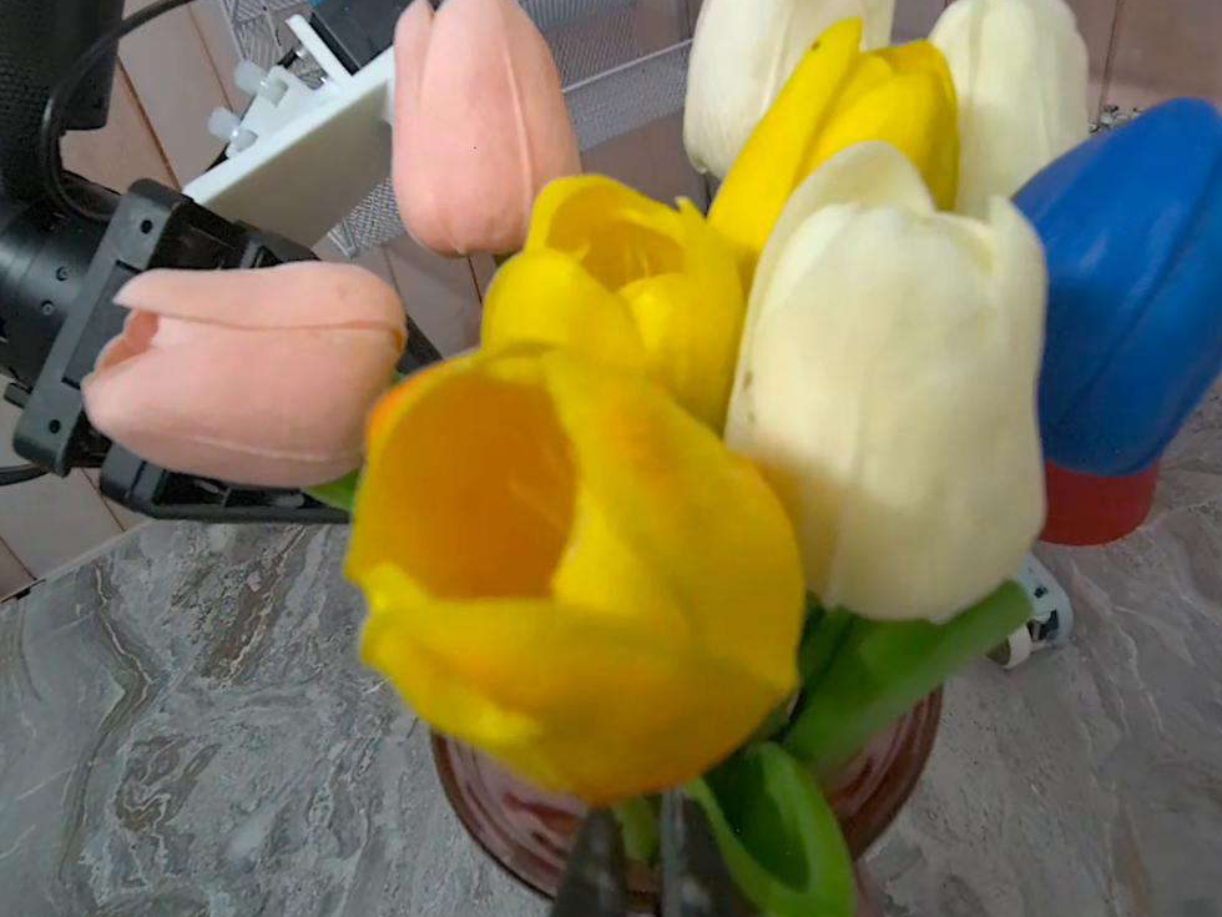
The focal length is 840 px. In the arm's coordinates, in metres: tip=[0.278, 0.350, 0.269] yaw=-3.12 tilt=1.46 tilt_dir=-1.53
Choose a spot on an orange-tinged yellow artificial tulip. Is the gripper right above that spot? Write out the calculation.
Orange-tinged yellow artificial tulip: pixel (852, 96)
Spot straight below the gripper: below the image
Gap right in the image ≈ 0.035 m
Gap up in the image ≈ 0.057 m
Image right, in the arm's axes = (cos(yaw), sin(yaw)) = (cos(-3.12), sin(-3.12)) = (-1.000, -0.022)
Image up, in the arm's axes = (-sin(yaw), cos(yaw)) = (0.022, -1.000)
Move = gap right × image right + gap up × image up = 0.035 × (-1.000, -0.022) + 0.057 × (0.022, -1.000) = (-0.034, -0.058) m
Target = tip + move = (0.278, 0.350) + (-0.034, -0.058) = (0.244, 0.292) m
Length of the move = √((-0.034)² + (-0.058)²) = 0.067 m
Lined up (within 0.02 m)? 0.067 ≥ 0.02, so no
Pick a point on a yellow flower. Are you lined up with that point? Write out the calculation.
Yellow flower: pixel (661, 278)
Spot straight below the gripper: below the image
Gap right in the image ≈ 0.009 m
Gap up in the image ≈ 0.037 m
Image right, in the arm's axes = (cos(yaw), sin(yaw)) = (cos(-3.12), sin(-3.12)) = (-1.000, -0.022)
Image up, in the arm's axes = (-sin(yaw), cos(yaw)) = (0.022, -1.000)
Move = gap right × image right + gap up × image up = 0.009 × (-1.000, -0.022) + 0.037 × (0.022, -1.000) = (-0.008, -0.037) m
Target = tip + move = (0.278, 0.350) + (-0.008, -0.037) = (0.270, 0.313) m
Length of the move = √((-0.008)² + (-0.037)²) = 0.038 m
Lined up (within 0.02 m)? 0.038 ≥ 0.02, so no
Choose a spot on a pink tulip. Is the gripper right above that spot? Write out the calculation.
Pink tulip: pixel (478, 101)
Spot straight below the gripper: below the image
Gap right in the image ≈ -0.023 m
Gap up in the image ≈ 0.095 m
Image right, in the arm's axes = (cos(yaw), sin(yaw)) = (cos(-3.12), sin(-3.12)) = (-1.000, -0.022)
Image up, in the arm's axes = (-sin(yaw), cos(yaw)) = (0.022, -1.000)
Move = gap right × image right + gap up × image up = -0.023 × (-1.000, -0.022) + 0.095 × (0.022, -1.000) = (0.025, -0.094) m
Target = tip + move = (0.278, 0.350) + (0.025, -0.094) = (0.303, 0.256) m
Length of the move = √(0.025² + (-0.094)²) = 0.097 m
Lined up (within 0.02 m)? 0.097 ≥ 0.02, so no
